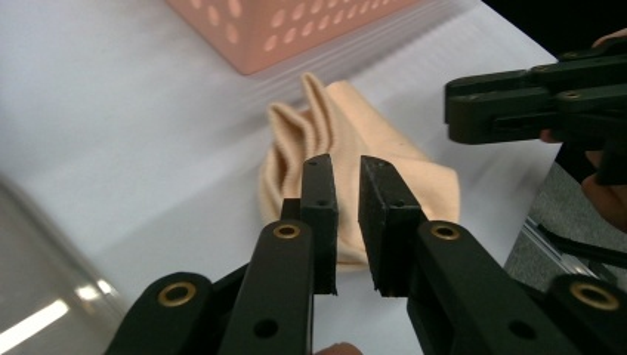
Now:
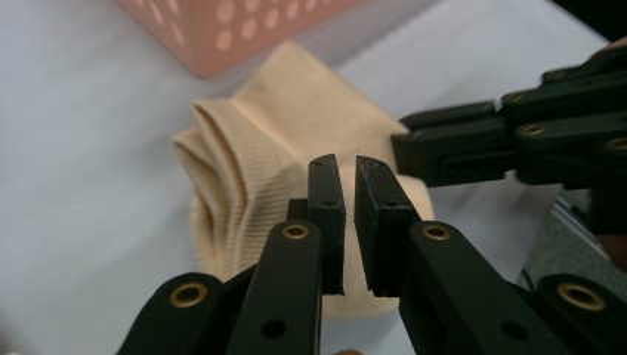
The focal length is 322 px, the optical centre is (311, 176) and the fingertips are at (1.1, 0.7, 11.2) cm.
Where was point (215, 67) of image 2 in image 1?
[259, 66]
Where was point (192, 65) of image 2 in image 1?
[239, 63]
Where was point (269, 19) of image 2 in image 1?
[306, 29]
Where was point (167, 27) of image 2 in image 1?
[222, 28]
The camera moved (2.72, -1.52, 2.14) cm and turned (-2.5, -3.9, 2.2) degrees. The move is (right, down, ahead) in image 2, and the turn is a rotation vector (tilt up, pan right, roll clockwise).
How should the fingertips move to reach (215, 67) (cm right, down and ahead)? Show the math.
In image 1: (259, 66)
Lens distortion: small
Without the rotation = (259, 66) rotated by (2.5, 3.9, -2.2) degrees = (276, 53)
Shift in x = 276 - 215 = 61 px
Pixels from centre = 276 - 311 = -35 px
Depth = (focal length · move right - pixels from centre · move ahead) / shift = (322 · 2.72 - (-35) · 2.14) / 61 = (875.84 - (-74.9)) / 61 = 950.74 / 61 = 15.6 cm
Right of the camera = (x - centre x) · depth / focal length = (215 - 311) · 15.6 / 322 = -4.7 cm
Down from the camera = (y - centre y) · depth / focal length = (67 - 176) · 15.6 / 322 = -5.3 cm
Offset = (right, down, depth) - fingertips = (-4.7, -5.3, 15.6) - (1.1, 0.7, 11.2) = (-5.8, -6.0, 4.4) cm
Between the fingers? no
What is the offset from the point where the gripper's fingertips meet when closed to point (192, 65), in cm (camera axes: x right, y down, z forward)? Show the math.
In image 1: (239, 63)
Lens distortion: small
Without the rotation = (239, 63) rotated by (2.5, 3.9, -2.2) degrees = (256, 51)
Shift in x = 256 - 192 = 64 px
Pixels from centre = 256 - 311 = -55 px
Depth = (focal length · move right - pixels from centre · move ahead) / shift = (322 · 2.72 - (-55) · 2.14) / 64 = (875.84 - (-117.7)) / 64 = 993.54 / 64 = 15.5 cm
Right of the camera = (x - centre x) · depth / focal length = (192 - 311) · 15.5 / 322 = -5.7 cm
Down from the camera = (y - centre y) · depth / focal length = (65 - 176) · 15.5 / 322 = -5.3 cm
Offset = (right, down, depth) - fingertips = (-5.7, -5.3, 15.5) - (1.1, 0.7, 11.2) = (-6.8, -6.0, 4.3) cm
Between the fingers? no
